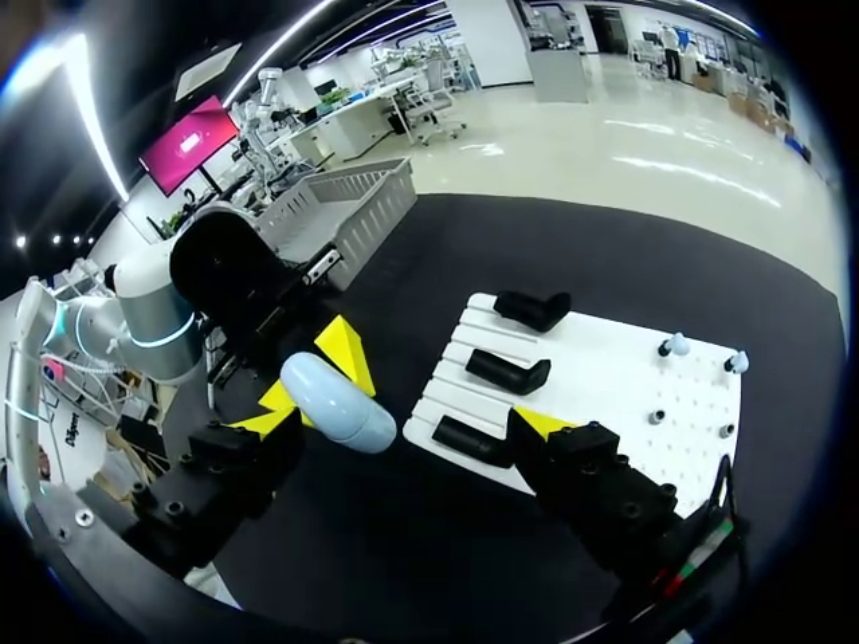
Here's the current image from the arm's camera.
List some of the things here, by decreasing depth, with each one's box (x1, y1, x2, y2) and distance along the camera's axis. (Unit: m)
- white desk: [267, 75, 417, 165], 3.233 m
- white office chair: [405, 59, 467, 146], 2.511 m
- gray plastic crate: [256, 158, 416, 290], 0.348 m
- black L-shaped part: [494, 291, 572, 333], 0.224 m
- black L-shaped part: [466, 349, 552, 396], 0.207 m
- black L-shaped part: [432, 416, 513, 468], 0.192 m

